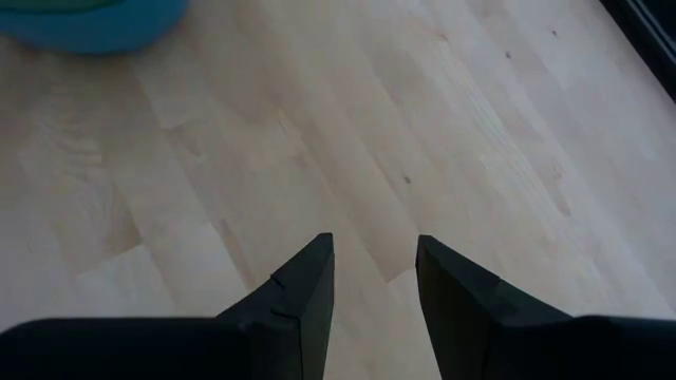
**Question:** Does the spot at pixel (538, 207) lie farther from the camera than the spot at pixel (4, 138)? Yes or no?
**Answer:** Yes.

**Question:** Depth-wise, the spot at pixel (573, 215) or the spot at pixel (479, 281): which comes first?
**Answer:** The closer one is the spot at pixel (479, 281).

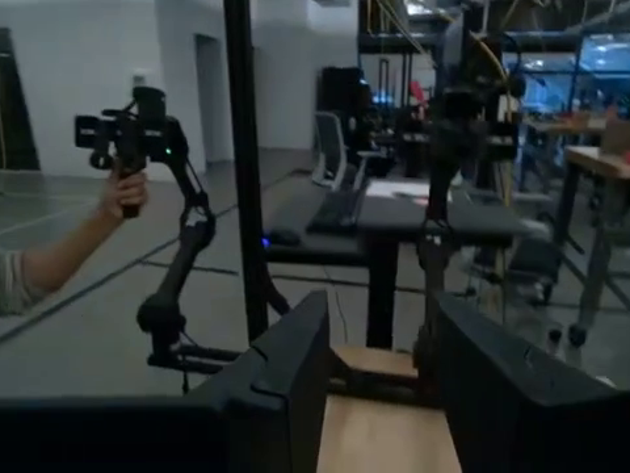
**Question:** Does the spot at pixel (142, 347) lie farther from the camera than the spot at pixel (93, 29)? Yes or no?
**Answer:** No.

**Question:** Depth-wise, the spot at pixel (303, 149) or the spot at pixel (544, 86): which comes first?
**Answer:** The closer one is the spot at pixel (544, 86).

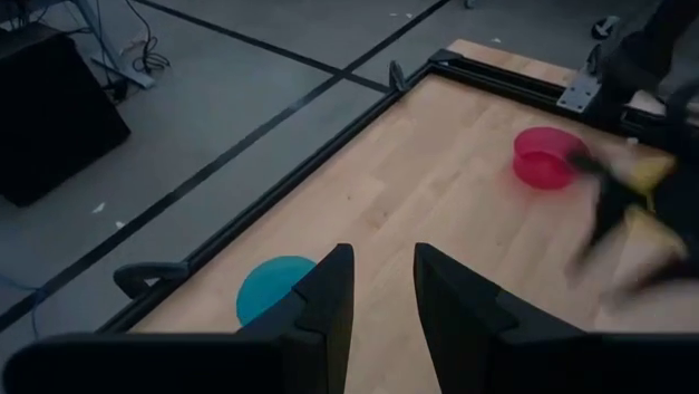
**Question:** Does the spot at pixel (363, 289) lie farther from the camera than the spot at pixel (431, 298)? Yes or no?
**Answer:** Yes.

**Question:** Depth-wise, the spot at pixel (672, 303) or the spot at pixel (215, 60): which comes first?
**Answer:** The closer one is the spot at pixel (672, 303).

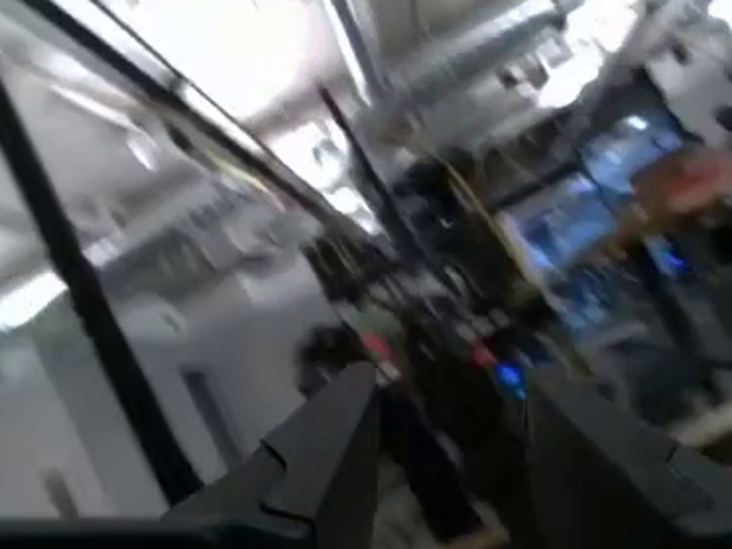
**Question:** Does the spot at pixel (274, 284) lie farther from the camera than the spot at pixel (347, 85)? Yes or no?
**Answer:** Yes.

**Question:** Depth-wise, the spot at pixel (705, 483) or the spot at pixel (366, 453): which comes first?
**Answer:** The closer one is the spot at pixel (705, 483).

